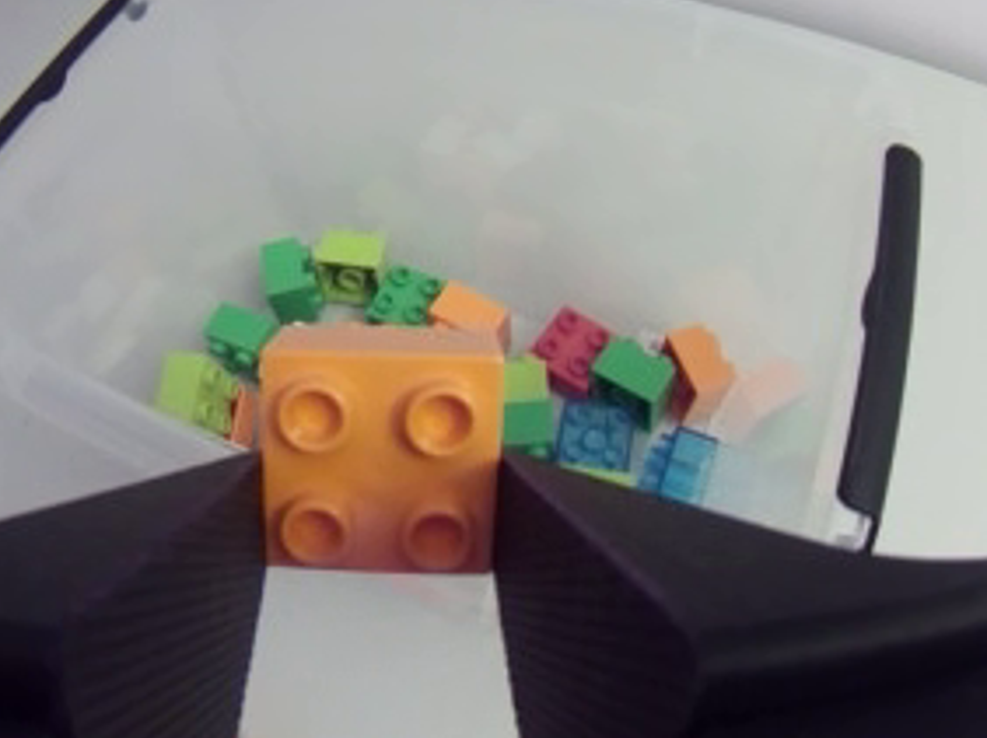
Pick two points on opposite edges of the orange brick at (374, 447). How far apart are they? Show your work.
Real size ≈ 2.9 cm
Opposite edges: (259, 441), (496, 455)
Size in the image = √((496 − 259)² + (455 − 441)²) = 237 px
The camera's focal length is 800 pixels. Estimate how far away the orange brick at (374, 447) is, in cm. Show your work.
Depth = focal length × real size / size in the image = 800 × 2.9 / 237 = 9.8 cm
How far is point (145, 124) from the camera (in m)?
0.306
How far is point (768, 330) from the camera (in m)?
0.302
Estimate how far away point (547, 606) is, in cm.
7.3
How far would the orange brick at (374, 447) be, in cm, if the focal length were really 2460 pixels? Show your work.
Depth = focal length × real size / size in the image = 2460 × 2.9 / 237 = 30.1 cm
